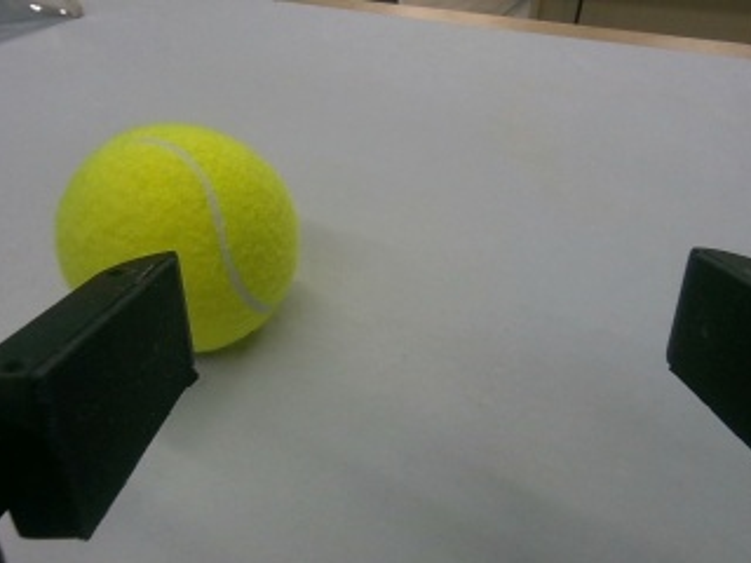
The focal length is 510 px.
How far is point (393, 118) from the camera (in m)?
0.277
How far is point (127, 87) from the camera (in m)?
0.321
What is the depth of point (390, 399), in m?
0.147
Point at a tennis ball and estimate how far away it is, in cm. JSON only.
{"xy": [179, 235], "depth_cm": 12.4}
